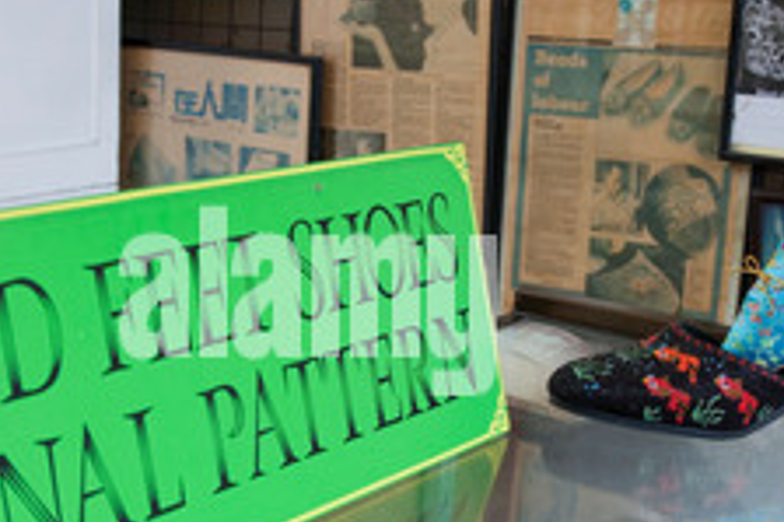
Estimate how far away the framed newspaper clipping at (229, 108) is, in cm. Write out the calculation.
Opposite edges: (121, 115), (314, 115)
Actual size ≈ 37.3 cm
Size in the image = 314 − 121 = 193 px
Focal length ≈ 1410 px
Depth = focal length × actual size ÷ size in the image = 1410 × 37.3 ÷ 193 = 272.5 cm
